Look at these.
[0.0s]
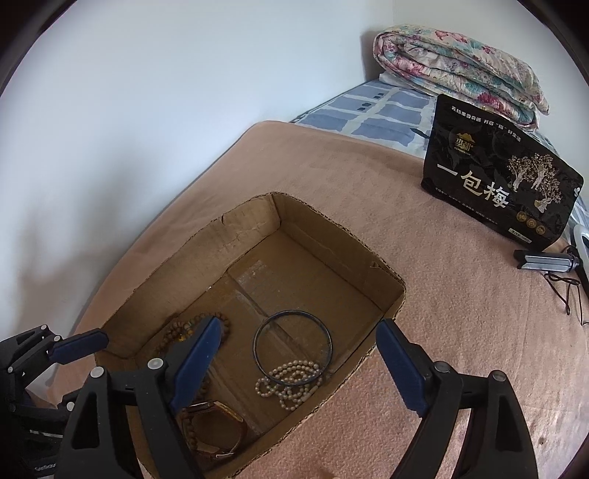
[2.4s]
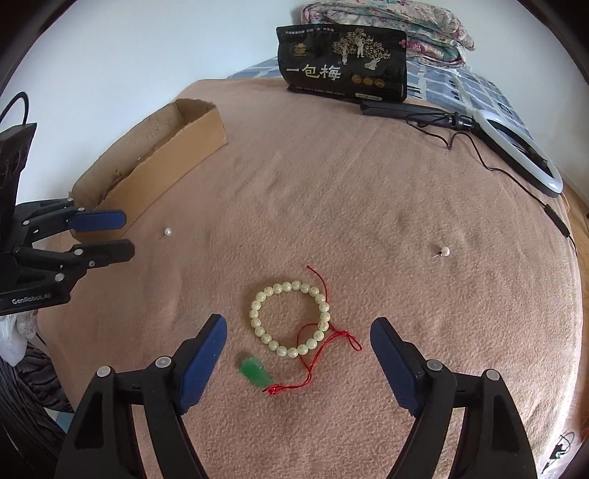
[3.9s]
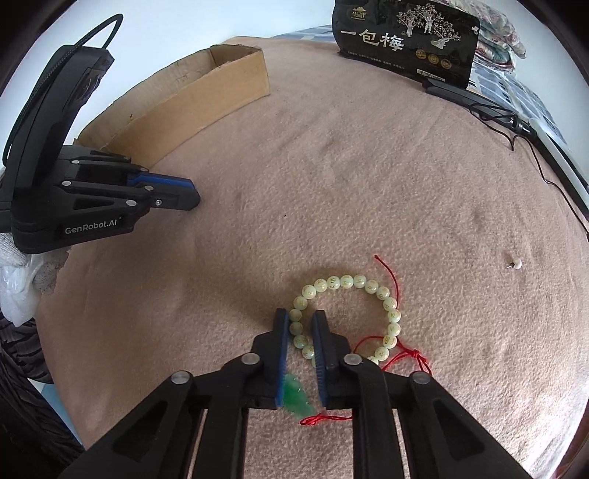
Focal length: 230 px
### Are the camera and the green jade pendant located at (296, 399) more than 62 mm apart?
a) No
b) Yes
b)

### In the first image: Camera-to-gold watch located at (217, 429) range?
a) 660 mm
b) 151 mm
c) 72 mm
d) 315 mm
b)

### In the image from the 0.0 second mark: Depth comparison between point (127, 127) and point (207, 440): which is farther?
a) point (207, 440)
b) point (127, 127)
b)

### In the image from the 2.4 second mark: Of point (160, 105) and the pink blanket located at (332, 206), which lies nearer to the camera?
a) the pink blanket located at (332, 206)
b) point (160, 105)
a)

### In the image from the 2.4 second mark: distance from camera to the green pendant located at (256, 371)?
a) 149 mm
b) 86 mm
a)

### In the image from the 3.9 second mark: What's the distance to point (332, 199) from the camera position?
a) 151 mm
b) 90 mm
a)

